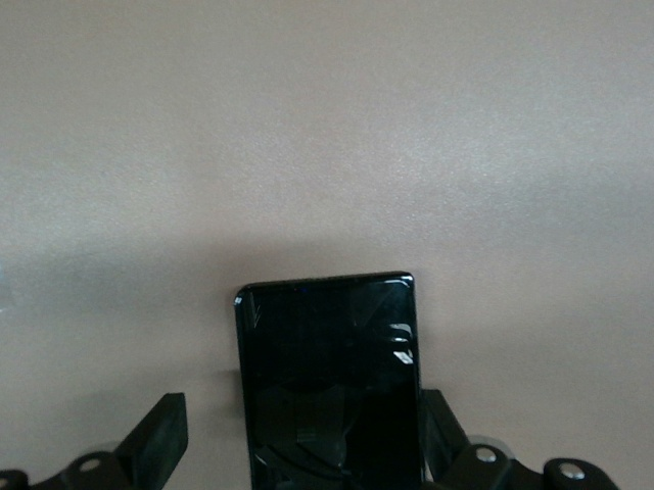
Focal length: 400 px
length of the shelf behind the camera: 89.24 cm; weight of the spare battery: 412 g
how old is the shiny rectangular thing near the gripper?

i can't tell how old it is from a photo.

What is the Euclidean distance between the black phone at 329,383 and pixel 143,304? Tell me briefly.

Looks like 0.082 m.

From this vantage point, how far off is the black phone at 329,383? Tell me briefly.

Depth: 0.157 m.

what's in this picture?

a glossy black, phone-like rectangle sits between two black gripper fingers, against a plain pale surface.

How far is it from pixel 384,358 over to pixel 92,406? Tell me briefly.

About 0.122 m.

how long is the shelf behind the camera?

89.24 cm

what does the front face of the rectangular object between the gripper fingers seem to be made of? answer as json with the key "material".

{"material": "glass or glossy plastic"}

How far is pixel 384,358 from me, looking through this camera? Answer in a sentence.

That's 0.158 m.

